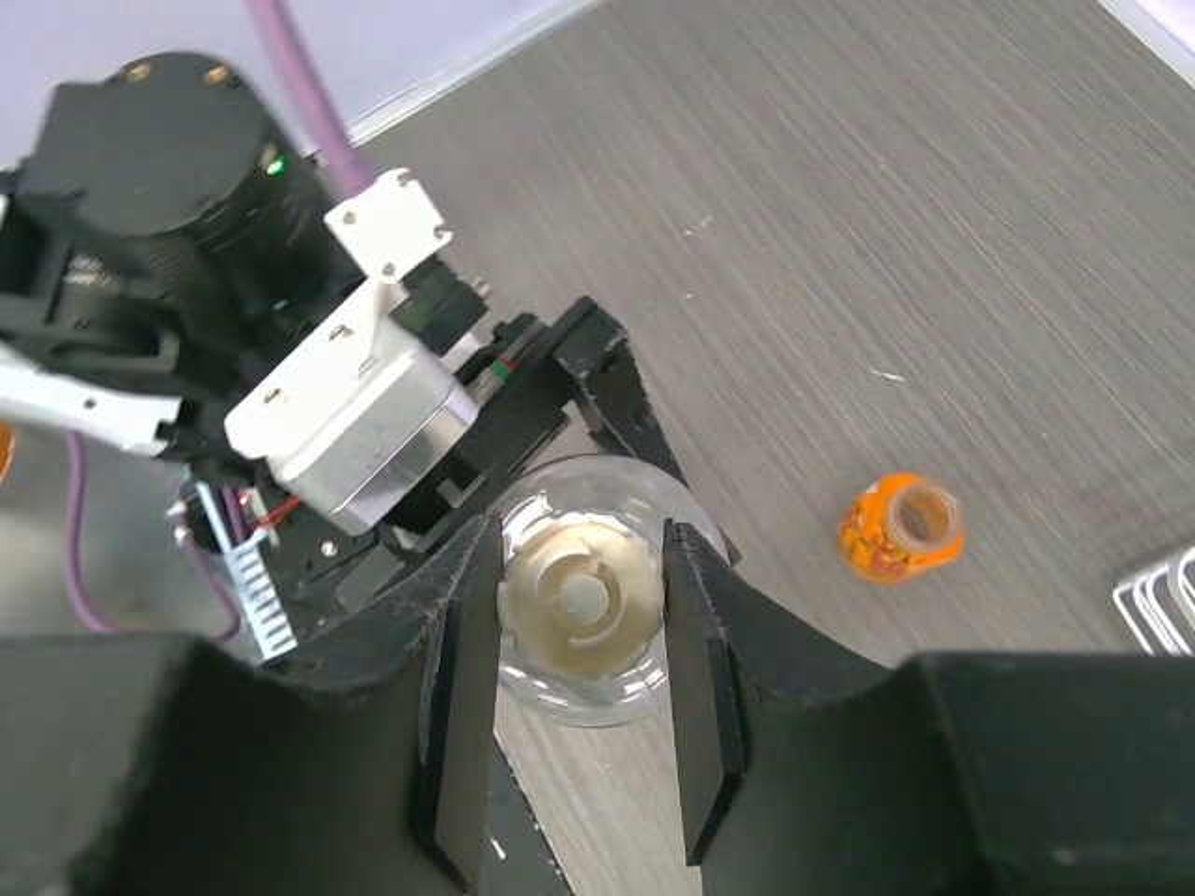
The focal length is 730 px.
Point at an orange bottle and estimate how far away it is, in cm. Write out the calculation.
Position in the image: (902, 527)
Endpoints: (879, 480), (918, 573)
Size in pixels = sqrt((918 - 879)^2 + (573 - 480)^2) = 101 px
Physical size ≈ 5.8 cm
Distance from the camera = focal length * physical size / size in pixels = 730 * 5.8 / 101 = 41.9 cm
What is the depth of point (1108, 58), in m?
0.57
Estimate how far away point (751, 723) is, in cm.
6.5
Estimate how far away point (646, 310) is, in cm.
57.1
